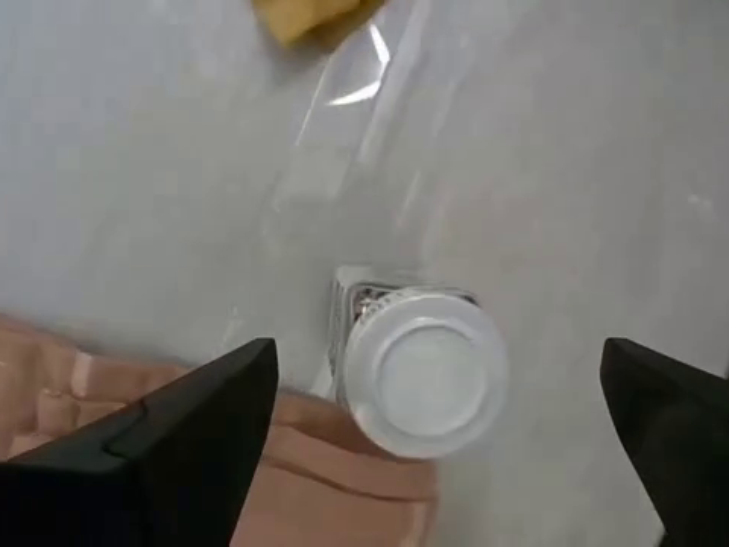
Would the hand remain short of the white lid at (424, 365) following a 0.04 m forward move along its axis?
No.

